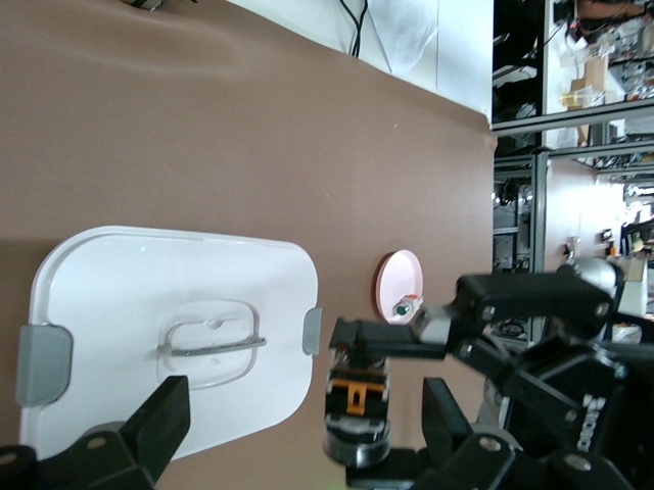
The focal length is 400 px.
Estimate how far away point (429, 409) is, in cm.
13.8
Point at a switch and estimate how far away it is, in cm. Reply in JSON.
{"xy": [358, 393], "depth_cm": 27.5}
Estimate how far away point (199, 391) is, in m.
0.42
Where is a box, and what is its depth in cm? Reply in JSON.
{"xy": [122, 295], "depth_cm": 36.2}
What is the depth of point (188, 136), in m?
0.56
